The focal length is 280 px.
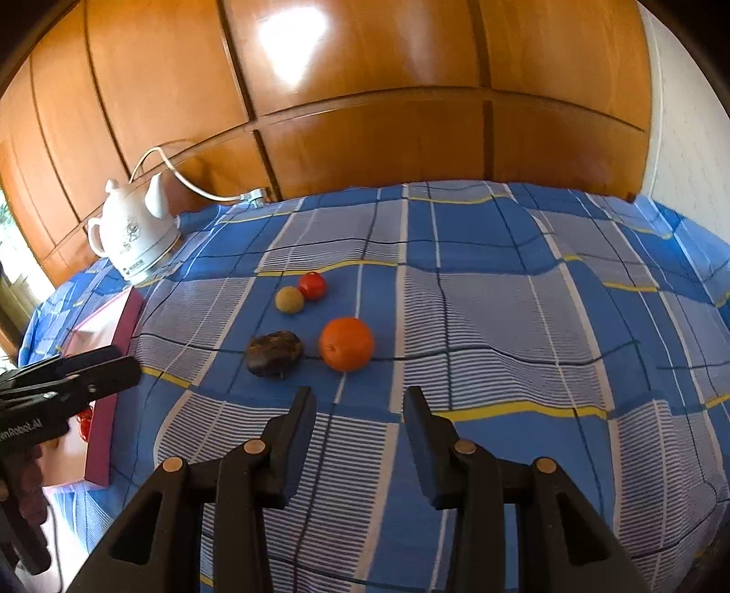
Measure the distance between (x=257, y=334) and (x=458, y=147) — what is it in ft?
1.34

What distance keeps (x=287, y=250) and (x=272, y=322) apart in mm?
117

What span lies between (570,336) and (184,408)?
1.079 feet

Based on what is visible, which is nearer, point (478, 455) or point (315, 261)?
point (478, 455)

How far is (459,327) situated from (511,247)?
146 millimetres

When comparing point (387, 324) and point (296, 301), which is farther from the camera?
point (296, 301)

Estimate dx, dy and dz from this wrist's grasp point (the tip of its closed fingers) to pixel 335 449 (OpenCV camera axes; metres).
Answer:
(-0.016, 0.046, 0.033)

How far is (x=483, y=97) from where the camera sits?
0.985 feet

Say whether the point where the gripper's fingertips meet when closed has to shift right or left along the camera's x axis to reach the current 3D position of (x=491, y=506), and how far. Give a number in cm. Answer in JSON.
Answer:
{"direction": "right", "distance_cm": 3.0}

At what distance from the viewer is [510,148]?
35.2 centimetres

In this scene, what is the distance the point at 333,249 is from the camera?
311 mm

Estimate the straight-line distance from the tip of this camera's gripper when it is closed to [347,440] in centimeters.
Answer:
5.6

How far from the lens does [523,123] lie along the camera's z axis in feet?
1.03

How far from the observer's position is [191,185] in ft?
1.25

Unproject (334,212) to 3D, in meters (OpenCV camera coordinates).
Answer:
(-0.035, -0.152, 0.380)

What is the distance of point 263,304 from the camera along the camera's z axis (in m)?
0.28

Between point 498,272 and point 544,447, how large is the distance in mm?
176

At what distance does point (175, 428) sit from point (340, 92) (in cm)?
48.0

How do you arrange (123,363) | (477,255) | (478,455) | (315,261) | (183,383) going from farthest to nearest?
(315,261) > (477,255) > (183,383) > (123,363) > (478,455)

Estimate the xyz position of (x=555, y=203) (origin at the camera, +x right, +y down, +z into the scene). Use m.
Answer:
(0.301, -0.176, 0.325)

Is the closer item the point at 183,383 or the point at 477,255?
the point at 183,383

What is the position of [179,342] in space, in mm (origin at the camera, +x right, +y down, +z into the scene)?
(-192, 26, 256)

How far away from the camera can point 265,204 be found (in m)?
0.47

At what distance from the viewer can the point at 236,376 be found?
0.715ft

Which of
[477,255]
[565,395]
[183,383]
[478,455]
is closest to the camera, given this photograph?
[478,455]

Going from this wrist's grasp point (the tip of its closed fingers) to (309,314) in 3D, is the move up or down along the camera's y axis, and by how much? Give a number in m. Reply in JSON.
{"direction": "up", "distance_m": 0.041}

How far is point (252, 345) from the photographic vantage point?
0.20 m
